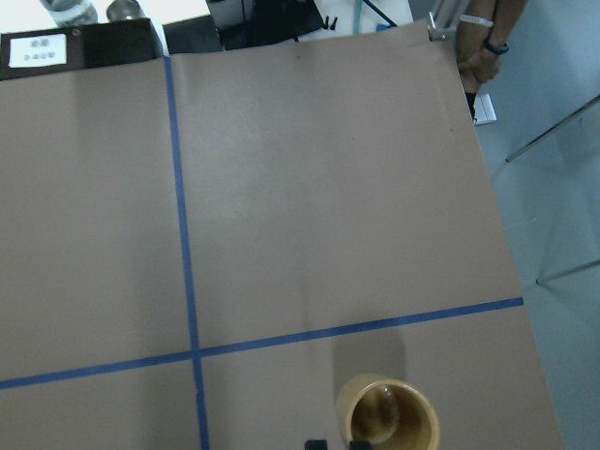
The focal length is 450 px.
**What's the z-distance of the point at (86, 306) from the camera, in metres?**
Roughly 0.533 m.

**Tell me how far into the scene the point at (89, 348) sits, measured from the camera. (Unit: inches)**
20.5 in.

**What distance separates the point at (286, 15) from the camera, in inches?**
Approximately 28.8 in.

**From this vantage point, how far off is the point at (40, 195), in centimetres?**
Roughly 56.7 cm.

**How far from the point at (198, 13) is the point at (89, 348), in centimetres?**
Roughly 54.2 cm.

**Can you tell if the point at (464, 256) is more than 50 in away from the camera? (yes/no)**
No.

